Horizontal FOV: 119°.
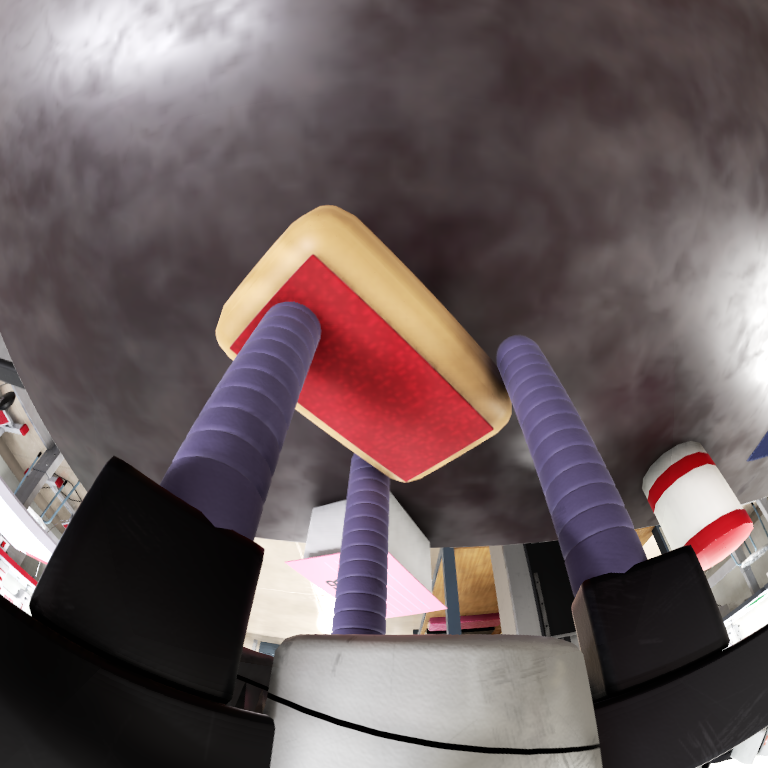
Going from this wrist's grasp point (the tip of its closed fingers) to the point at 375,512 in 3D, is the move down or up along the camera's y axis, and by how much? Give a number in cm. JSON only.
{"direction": "down", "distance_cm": 5.2}

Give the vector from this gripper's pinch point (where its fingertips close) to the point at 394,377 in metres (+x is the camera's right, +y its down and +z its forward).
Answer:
(-0.003, 0.004, -0.032)

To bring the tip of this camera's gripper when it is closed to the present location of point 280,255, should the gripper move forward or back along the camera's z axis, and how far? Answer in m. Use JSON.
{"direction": "back", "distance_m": 0.048}

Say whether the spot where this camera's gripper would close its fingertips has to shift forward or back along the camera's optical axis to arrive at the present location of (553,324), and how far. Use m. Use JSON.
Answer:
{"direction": "forward", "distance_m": 0.052}

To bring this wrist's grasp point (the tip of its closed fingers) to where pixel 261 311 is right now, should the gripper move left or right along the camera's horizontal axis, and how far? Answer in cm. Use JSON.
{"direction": "left", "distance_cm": 4.0}

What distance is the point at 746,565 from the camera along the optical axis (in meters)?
1.644

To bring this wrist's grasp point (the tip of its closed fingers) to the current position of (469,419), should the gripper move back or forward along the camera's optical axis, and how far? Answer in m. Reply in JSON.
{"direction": "back", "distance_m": 0.023}

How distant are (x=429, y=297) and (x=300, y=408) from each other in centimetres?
5.5

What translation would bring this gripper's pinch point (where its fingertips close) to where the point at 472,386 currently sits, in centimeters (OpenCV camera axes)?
(2.2, 0.6, -2.7)

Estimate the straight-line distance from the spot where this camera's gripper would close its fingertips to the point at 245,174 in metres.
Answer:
0.122

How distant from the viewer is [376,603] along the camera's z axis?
10.0 centimetres

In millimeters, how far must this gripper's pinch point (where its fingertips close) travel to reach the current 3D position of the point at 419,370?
34

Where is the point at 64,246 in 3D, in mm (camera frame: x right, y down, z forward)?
(-208, -90, 165)

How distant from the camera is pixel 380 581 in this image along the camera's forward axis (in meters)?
0.107

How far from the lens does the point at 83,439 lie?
0.267 m

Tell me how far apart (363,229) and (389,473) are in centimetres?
8.8

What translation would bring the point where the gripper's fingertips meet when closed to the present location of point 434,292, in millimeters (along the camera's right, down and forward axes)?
(20, -42, 45)

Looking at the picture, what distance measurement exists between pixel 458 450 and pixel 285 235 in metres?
0.089

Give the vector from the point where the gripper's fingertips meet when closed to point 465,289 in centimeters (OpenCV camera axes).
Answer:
(3.6, -4.3, 4.3)

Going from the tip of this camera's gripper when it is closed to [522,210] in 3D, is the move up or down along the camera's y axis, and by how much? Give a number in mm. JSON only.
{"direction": "up", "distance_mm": 79}
